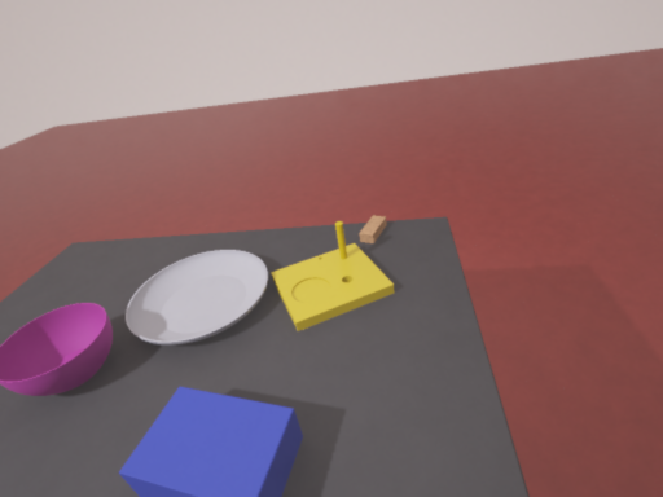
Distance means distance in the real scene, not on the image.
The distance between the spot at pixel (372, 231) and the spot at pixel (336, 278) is 12.5 centimetres.
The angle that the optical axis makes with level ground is 33°.
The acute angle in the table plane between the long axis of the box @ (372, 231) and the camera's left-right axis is 63°.
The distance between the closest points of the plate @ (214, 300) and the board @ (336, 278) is 0.8 centimetres.
